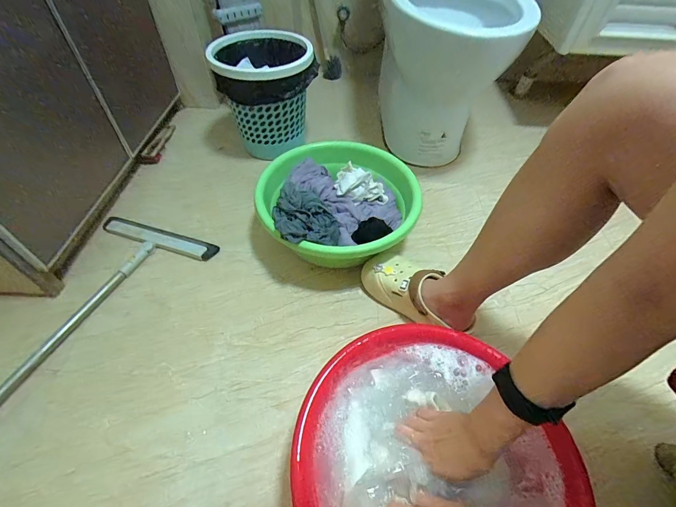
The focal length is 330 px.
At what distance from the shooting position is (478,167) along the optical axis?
98.1 cm

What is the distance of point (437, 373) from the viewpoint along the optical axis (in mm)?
508

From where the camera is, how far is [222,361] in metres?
0.61

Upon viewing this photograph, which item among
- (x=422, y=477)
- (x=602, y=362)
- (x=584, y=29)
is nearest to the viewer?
(x=602, y=362)

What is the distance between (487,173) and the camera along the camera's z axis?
37.83 inches

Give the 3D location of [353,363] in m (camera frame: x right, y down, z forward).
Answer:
(0.024, 0.171, 0.509)

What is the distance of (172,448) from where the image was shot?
0.53m

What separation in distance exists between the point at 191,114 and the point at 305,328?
0.90m

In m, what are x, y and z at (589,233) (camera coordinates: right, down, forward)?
(0.319, -0.026, 0.414)

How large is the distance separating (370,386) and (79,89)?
84.2 cm

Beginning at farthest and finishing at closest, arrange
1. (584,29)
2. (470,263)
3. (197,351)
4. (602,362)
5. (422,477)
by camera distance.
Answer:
(584,29), (197,351), (470,263), (422,477), (602,362)

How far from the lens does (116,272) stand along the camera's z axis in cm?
70.6

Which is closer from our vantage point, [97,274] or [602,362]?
[602,362]

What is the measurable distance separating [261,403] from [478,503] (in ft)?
1.16

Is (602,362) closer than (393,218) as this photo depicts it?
Yes

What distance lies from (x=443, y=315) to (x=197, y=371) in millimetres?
470

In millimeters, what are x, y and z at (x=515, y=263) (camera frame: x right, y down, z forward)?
(266, 15, 489)

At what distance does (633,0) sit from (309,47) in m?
0.81

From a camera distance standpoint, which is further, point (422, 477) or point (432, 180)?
point (432, 180)

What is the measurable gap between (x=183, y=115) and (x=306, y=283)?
818 mm

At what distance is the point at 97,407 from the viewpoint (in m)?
0.55

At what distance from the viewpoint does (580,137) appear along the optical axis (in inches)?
14.41

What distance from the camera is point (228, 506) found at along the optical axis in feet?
1.58
